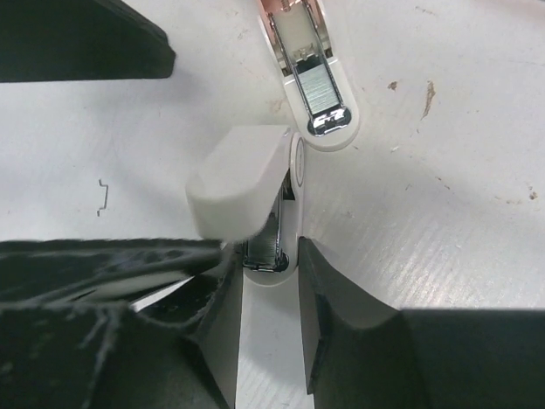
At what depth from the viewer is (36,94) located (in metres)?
0.198

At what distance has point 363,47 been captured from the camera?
0.155 metres

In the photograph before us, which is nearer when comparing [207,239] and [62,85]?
[207,239]

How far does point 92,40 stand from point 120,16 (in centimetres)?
1.3

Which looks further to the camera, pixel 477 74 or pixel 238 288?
pixel 477 74

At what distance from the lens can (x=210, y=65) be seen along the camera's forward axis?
173 mm

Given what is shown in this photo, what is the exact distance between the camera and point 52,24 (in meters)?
0.100

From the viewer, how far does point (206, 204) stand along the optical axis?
0.089 metres

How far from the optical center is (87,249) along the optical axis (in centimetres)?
6.4

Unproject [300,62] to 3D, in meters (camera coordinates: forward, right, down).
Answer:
(0.143, 0.012, -0.060)

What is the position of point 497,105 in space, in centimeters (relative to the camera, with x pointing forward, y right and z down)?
(14.0, 9.4, -4.1)

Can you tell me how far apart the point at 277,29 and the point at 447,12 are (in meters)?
0.076

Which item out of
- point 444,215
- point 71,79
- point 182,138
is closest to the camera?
point 71,79

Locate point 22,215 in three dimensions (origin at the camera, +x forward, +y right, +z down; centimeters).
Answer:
(19.2, -14.2, 0.6)

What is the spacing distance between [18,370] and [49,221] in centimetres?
18.6

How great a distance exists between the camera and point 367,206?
14.8 centimetres

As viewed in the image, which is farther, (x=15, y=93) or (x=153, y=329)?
(x=15, y=93)

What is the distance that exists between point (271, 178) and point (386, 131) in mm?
74

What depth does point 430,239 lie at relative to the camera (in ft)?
0.462

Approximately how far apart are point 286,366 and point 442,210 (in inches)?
3.77

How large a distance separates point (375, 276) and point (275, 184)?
0.069 m

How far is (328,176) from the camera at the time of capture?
6.04 inches

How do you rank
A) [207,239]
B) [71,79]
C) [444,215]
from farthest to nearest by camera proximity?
[444,215], [71,79], [207,239]
